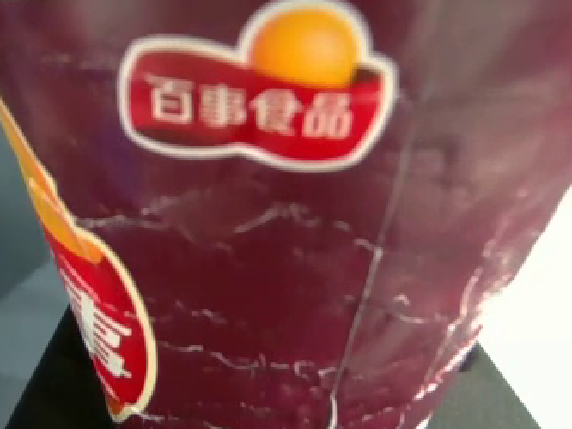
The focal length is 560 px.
> Length of the straight line joining the surface at (186, 287) and the surface at (81, 421), in centimetres? A rough figure will do. Digits only.
3
> depth from camera for the surface at (311, 169)
I need it in centimetres. A rough figure will do. Digits only.
4
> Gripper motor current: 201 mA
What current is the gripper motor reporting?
201 mA
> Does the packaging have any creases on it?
Yes, pale crease lines run across its surface.
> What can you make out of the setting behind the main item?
Little of it shows, just a plain grey area on the left and a bright white area on the right.
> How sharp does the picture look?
Slightly blurry and soft
